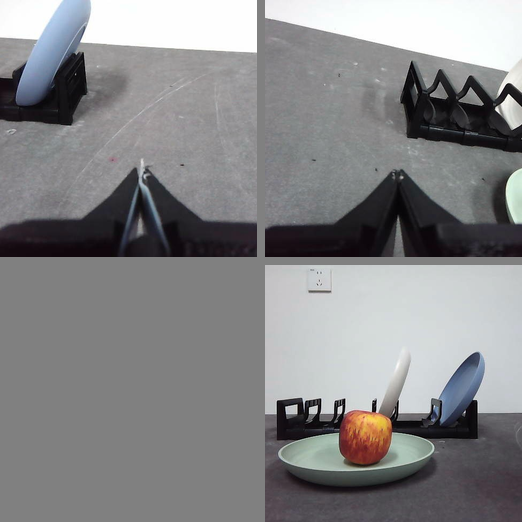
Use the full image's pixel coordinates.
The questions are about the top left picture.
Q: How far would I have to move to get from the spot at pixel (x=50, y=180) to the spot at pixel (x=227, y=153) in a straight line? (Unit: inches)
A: Straight line: 9.1 inches.
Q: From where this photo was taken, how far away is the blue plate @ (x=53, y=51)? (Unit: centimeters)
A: The depth is 29.2 centimeters.
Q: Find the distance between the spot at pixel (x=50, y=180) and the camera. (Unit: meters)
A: 0.282 meters or so.
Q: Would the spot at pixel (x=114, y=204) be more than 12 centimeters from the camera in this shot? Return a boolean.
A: False
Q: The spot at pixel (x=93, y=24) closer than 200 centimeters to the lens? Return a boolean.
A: True
